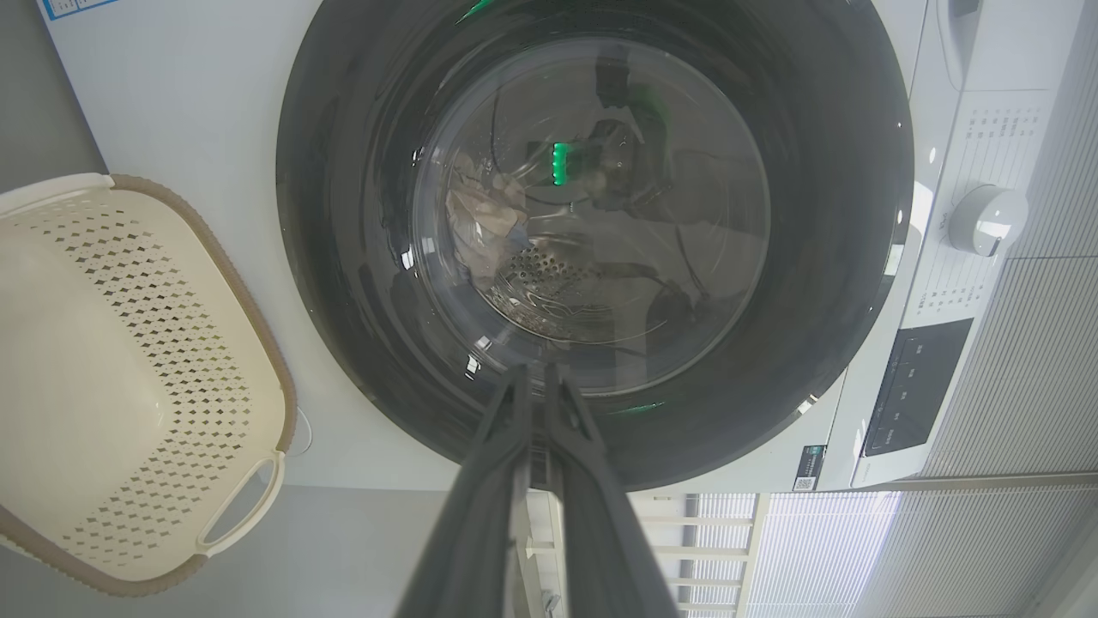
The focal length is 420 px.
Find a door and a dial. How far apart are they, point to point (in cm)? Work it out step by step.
Door: pixel (344, 258), depth ≈ 35.1 cm
Dial: pixel (986, 220), depth ≈ 32.2 cm
Gap in the image plane ≈ 52.6 cm
Depth gap = 35.1 - 32.2 = 2.9 cm
Straight-line distance = √(gap in the image plane² + depth gap²) = √(52.6² + 2.9²) = 52.7 cm
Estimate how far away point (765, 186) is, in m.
0.35
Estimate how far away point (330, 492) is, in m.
0.52
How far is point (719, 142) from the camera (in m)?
0.34
